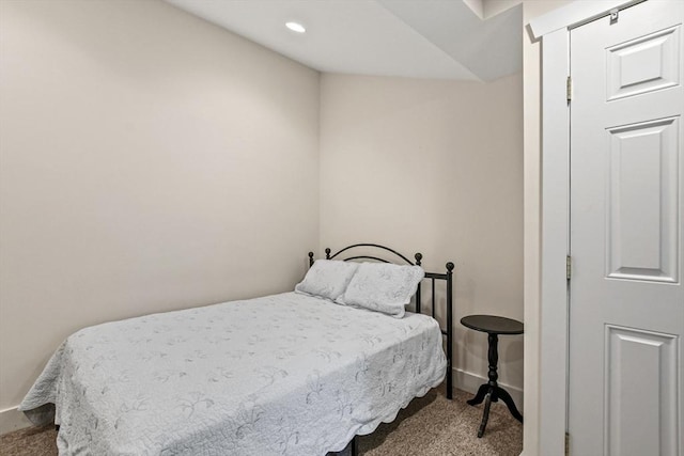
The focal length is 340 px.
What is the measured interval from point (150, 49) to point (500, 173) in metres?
2.70

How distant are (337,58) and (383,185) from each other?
122 centimetres

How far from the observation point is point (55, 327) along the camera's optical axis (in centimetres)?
215

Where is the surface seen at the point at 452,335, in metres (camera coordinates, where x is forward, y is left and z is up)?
(2.68, -0.87, -0.84)

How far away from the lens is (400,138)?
3.01m

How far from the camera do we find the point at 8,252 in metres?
2.01

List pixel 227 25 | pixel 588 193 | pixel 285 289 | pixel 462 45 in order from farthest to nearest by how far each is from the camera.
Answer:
pixel 285 289 → pixel 227 25 → pixel 462 45 → pixel 588 193

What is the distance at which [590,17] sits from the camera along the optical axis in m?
1.41

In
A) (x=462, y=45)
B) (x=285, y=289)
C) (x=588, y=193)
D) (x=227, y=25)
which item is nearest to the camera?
(x=588, y=193)

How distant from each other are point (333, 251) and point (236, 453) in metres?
2.42

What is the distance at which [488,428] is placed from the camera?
2105 mm

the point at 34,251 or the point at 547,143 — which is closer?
the point at 547,143

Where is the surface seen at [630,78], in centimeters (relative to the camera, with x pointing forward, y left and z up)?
(132, -111, 58)

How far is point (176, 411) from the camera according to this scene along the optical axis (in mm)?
1184

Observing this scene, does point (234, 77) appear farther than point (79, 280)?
Yes

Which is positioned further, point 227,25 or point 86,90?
point 227,25

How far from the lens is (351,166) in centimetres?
340

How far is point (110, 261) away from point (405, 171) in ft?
7.67

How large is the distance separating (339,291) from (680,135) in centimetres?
216

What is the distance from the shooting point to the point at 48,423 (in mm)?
2098

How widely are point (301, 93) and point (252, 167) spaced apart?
1.01m

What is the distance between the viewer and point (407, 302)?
7.97 ft

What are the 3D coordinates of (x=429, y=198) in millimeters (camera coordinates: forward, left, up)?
(2820, -717, 246)
